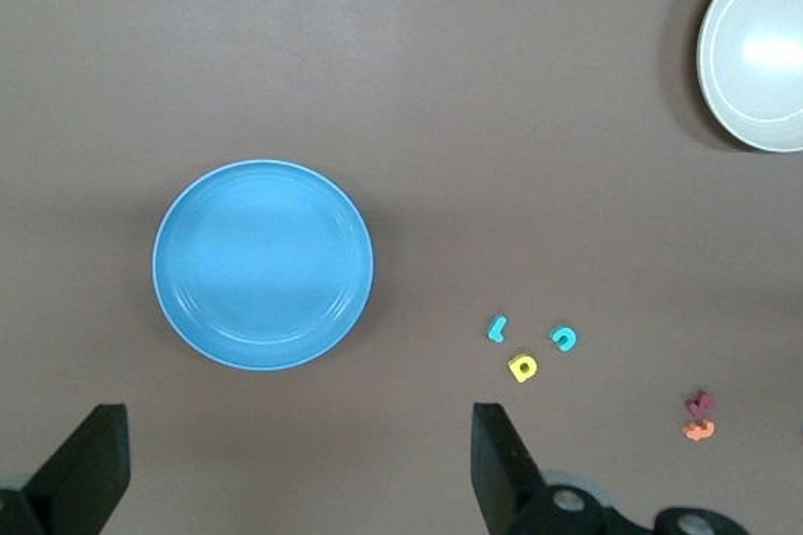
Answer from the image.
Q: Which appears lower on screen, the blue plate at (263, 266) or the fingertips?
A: the fingertips
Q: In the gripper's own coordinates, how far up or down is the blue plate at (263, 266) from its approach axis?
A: down by 4 cm
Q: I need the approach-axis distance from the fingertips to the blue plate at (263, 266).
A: 39 cm
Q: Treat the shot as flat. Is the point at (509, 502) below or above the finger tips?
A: below
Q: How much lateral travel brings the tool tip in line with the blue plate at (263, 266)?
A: left by 6 cm
